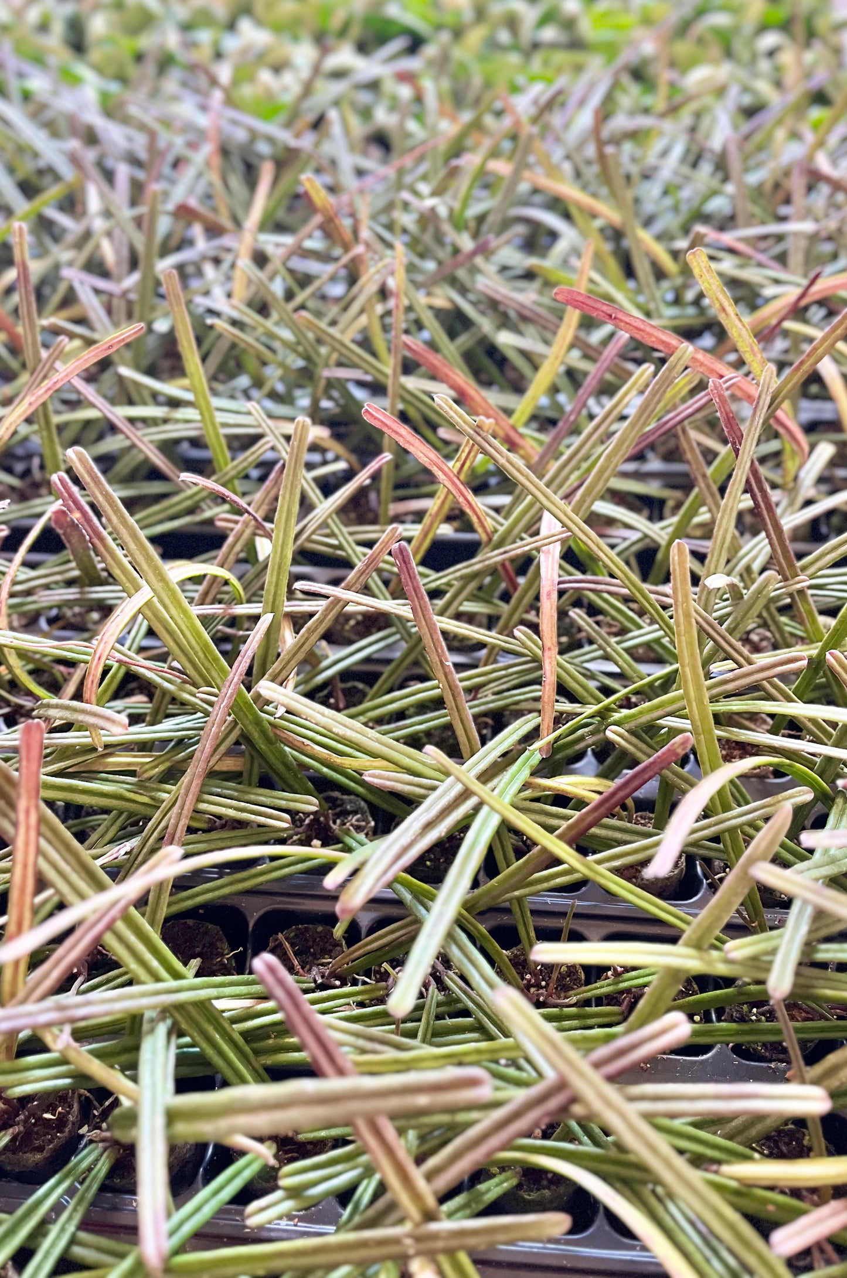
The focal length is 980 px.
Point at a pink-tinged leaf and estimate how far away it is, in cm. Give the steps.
Location: (343, 1066)
Opposite edges: (261, 956), (429, 1219)
Size in pixels = sqrt((429 - 261)**2 + (1219 - 956)**2) = 312 px
Physical size ~ 5.3 cm
Depth = focal length * physical size / size in pixels = 980 * 5.3 / 312 = 16.6 cm
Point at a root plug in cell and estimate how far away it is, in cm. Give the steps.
Location: (200, 946)
Opposite edges: (166, 923), (234, 968)
Size in pixels = sqrt((234 - 166)**2 + (968 - 923)**2) = 82 px
Physical size ~ 2.0 cm
Depth = focal length * physical size / size in pixels = 980 * 2.0 / 82 = 23.9 cm
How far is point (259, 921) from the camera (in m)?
0.243
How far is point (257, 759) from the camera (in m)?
0.235
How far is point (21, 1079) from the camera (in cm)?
18.8
